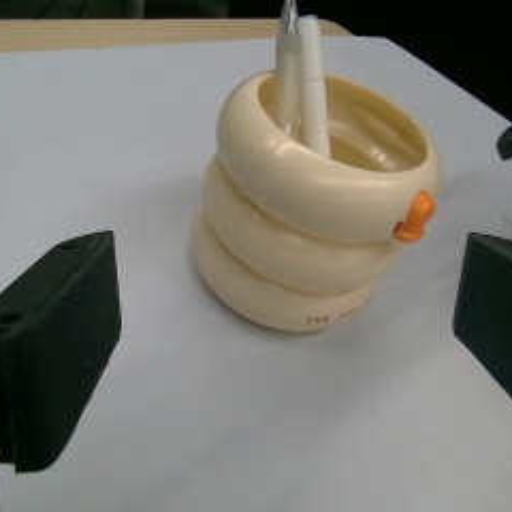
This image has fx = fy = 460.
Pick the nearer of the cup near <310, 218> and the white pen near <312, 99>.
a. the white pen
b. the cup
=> b
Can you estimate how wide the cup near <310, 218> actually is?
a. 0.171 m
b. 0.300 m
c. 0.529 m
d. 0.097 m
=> d
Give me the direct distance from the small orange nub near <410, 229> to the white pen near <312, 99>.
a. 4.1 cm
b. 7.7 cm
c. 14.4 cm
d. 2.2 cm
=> b
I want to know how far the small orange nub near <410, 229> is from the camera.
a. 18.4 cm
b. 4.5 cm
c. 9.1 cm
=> a
